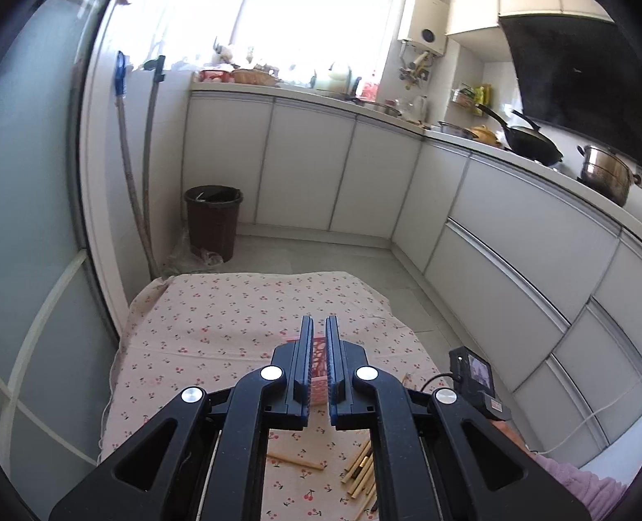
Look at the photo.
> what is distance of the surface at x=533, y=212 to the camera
24 inches.
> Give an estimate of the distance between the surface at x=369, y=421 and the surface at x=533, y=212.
35 inches.
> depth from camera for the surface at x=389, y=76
56 inches.
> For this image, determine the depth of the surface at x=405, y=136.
46 inches.
